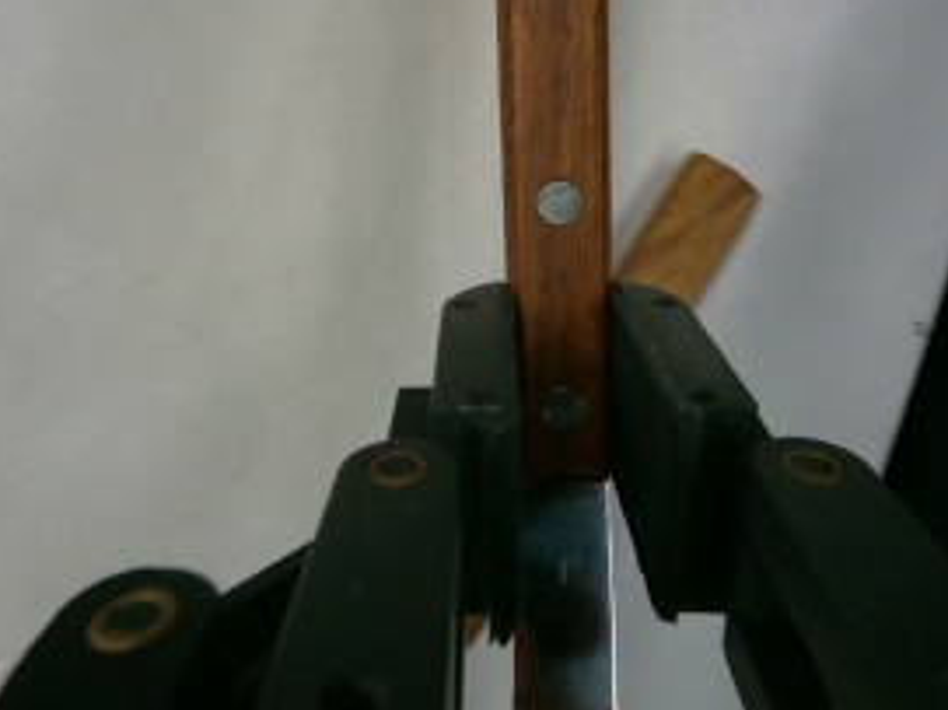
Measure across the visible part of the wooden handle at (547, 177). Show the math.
True size: about 1.2 cm
Opposite edges: (505, 178), (606, 176)
Apparent size = sqrt((606 - 505)^2 + (178 - 176)^2) = 101 px
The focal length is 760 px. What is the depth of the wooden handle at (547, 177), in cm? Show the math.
Depth = focal length * true size / apparent size = 760 * 1.2 / 101 = 9.0 cm
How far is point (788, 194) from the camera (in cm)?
15.3
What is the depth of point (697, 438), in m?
0.065
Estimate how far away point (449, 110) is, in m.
0.148
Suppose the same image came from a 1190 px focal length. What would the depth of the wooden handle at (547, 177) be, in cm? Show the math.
Depth = focal length * true size / apparent size = 1190 * 1.2 / 101 = 14.1 cm
